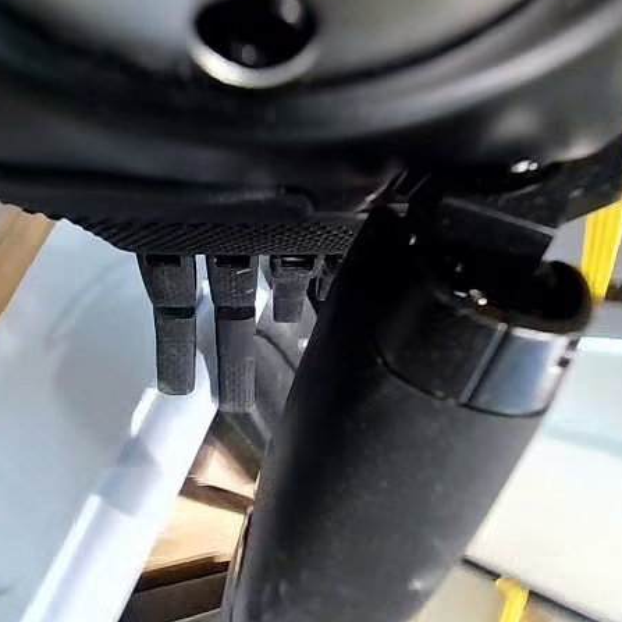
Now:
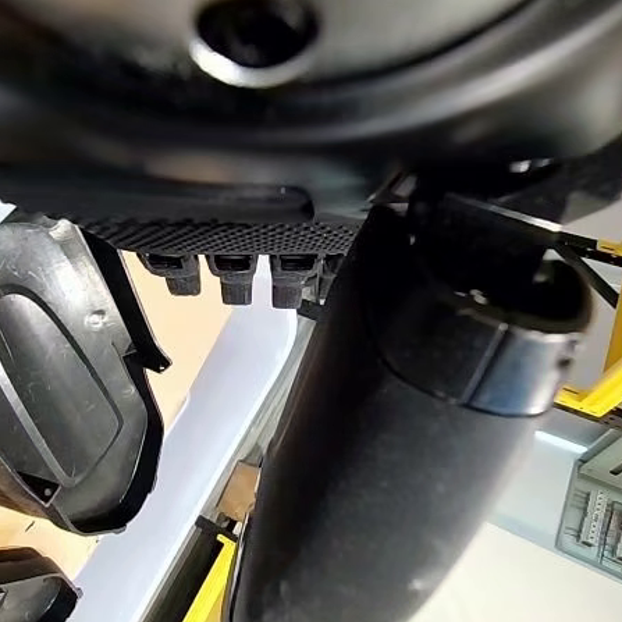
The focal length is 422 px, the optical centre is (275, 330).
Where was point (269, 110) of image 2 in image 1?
on the gripper
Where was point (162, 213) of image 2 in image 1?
on the gripper
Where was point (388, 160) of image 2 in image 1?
on the gripper
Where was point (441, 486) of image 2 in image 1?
on the gripper
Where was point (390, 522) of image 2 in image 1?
on the gripper
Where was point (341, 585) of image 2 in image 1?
on the gripper
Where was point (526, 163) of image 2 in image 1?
on the gripper
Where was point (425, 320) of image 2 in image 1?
on the gripper
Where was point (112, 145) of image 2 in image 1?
on the gripper
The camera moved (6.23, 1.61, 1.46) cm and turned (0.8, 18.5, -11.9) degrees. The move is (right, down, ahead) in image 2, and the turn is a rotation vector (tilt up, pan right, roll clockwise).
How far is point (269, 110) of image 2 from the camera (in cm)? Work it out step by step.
In image 1: it moves with the camera, so can't triangulate
Estimated depth: about 4.8 cm
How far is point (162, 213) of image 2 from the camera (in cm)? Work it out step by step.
In image 1: it moves with the camera, so can't triangulate
Estimated depth: about 6.3 cm
